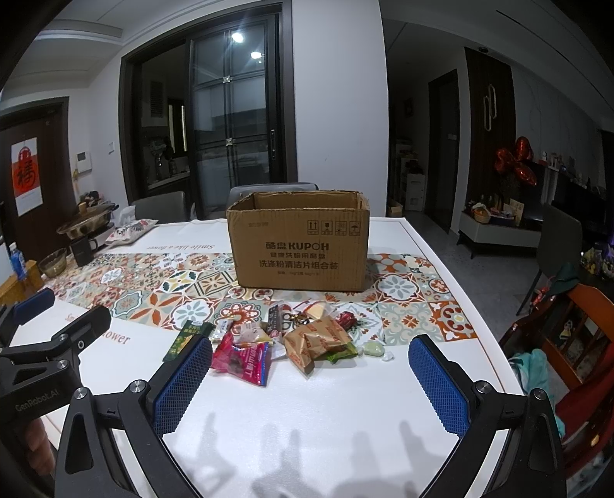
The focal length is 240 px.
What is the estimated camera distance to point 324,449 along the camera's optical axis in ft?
0.563

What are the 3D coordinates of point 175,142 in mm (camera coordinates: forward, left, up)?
(3114, 2094, 1734)

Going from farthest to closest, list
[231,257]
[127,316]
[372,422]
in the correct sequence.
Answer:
[231,257], [127,316], [372,422]

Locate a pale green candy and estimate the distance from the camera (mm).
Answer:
(373, 349), 280 mm

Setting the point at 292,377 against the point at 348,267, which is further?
the point at 348,267

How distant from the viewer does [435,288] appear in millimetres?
407

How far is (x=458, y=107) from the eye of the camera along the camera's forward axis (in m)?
1.980

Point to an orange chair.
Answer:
(578, 339)

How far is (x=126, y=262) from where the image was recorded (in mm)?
575

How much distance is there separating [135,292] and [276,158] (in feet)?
4.461

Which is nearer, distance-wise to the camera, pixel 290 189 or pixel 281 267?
pixel 281 267

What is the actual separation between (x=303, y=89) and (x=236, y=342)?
1513 millimetres

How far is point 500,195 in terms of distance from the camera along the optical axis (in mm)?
1942

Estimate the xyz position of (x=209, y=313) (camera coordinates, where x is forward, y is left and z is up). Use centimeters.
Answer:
(37.1, 16.7, -10.8)

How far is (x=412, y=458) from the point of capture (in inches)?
5.80

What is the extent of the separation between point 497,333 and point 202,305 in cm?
162.9

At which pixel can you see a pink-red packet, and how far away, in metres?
[243,356], 0.255 metres

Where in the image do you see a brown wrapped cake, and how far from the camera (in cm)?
(317, 340), 26.3 cm

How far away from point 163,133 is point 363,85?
2.765m

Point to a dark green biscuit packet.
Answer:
[187,339]

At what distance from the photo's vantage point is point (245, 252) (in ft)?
1.315

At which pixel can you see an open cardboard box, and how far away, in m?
(301,246), 0.382 m

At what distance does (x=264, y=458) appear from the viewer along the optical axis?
0.162 meters
